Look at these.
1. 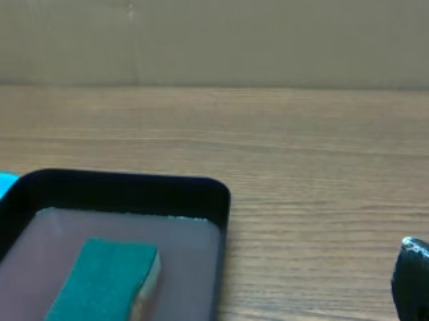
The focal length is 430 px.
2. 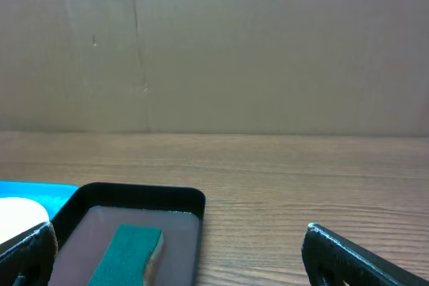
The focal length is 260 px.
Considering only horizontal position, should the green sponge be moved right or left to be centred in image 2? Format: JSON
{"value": "right"}
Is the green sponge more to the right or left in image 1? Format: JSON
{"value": "left"}
